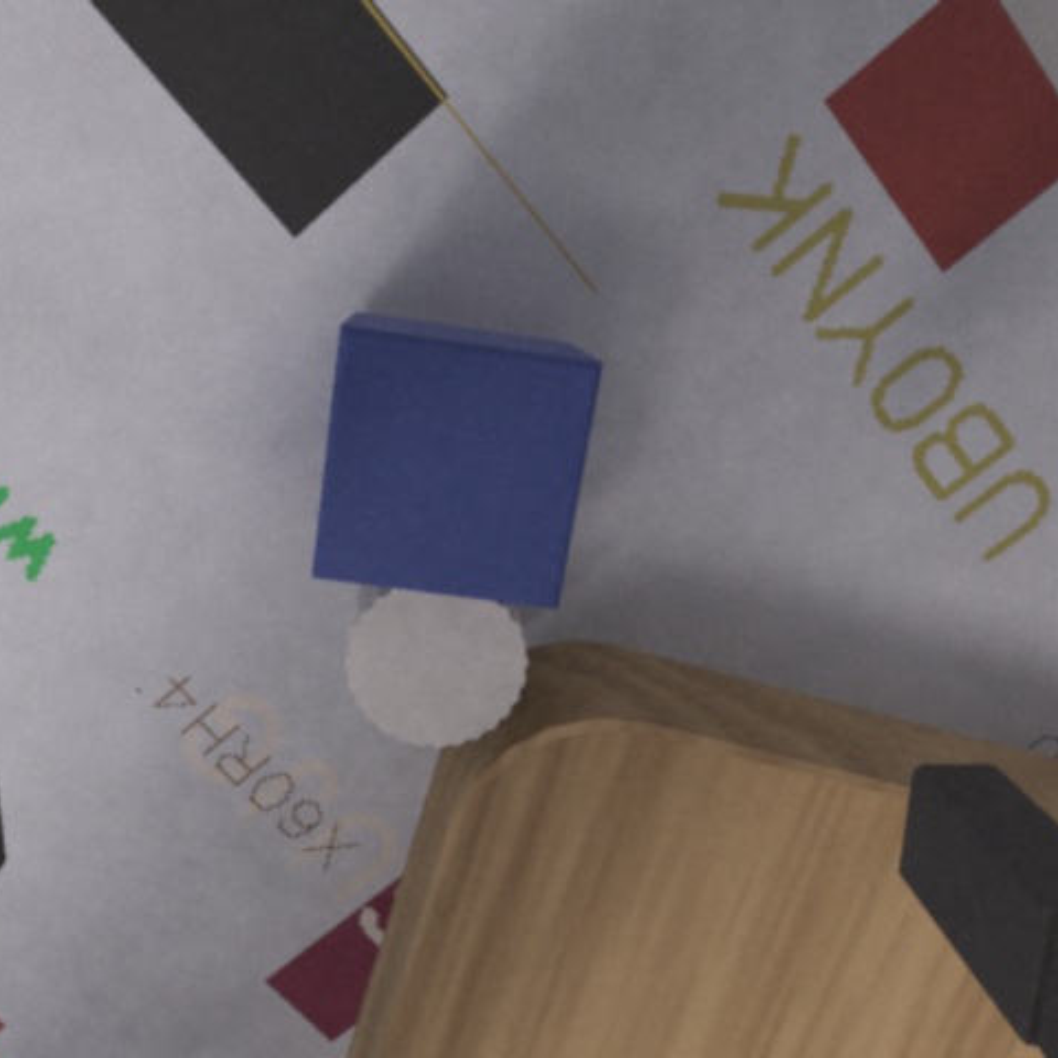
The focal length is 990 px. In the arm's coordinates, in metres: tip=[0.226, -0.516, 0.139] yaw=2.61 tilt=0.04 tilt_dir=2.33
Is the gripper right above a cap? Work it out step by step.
Cap: pixel (433, 664)
Going straight down, the gripper lands at: (442, 650)
Offset right in the picture: about -0.001 m
Offset up in the picture: about -0.003 m
Picture right, in the arm's axes = (cos(yaw), sin(yaw)) = (cos(2.61), sin(2.61)) = (-0.862, 0.507)
Picture up, in the arm's axes = (-sin(yaw), cos(yaw)) = (-0.507, -0.862)
Move = offset right * picture right + offset up * picture up = -0.001 * (-0.862, 0.507) + (-0.003) * (-0.507, -0.862) = (0.002, 0.002) m
New position = tip + move = (0.226, -0.516) + (0.002, 0.002) = (0.228, -0.514) m
Length of the move = sqrt(0.002^2 + 0.002^2) = 0.003 m
Lined up (within 0.02 m)? 0.003 < 0.02, so yes
